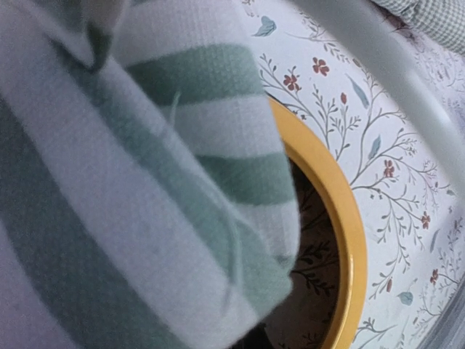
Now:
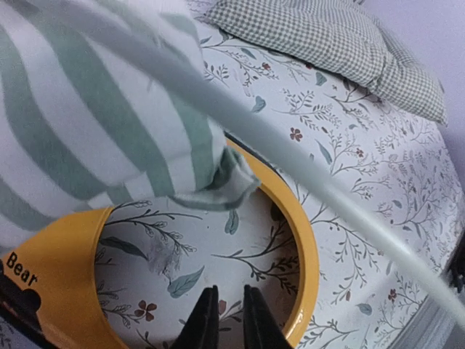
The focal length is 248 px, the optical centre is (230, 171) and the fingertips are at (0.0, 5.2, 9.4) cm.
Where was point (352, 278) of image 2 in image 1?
[394, 263]
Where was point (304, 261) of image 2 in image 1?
[346, 253]
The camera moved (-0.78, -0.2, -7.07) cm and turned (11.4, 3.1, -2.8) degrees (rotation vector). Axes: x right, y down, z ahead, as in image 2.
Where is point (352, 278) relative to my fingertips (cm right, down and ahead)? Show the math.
Same point in image 1: (394, 263)
Lens distortion: noticeable, but triangulation still works here
Corrected for the turn = (394, 263) rotated by (-11.4, -3.1, 2.8) degrees = (385, 328)
Parallax in y = 328 - 278 = 50 px
Pixels from centre = 328 - 171 = 157 px
Depth = (focal length * move down - pixels from centre * move ahead) / parallax = (248 * (-0.2) - 157 * (-7.07)) / 50 = (-49.6 - (-1109.99)) / 50 = 1060.39 / 50 = 21.2 cm
Right of the camera ≈ 12.2 cm
Down from the camera ≈ 10.8 cm
Offset = (right, down, depth) - fingertips = (12.2, 10.8, 21.2) - (0.0, 5.2, 9.4) = (12.2, 5.6, 11.8) cm
Between the fingers? no
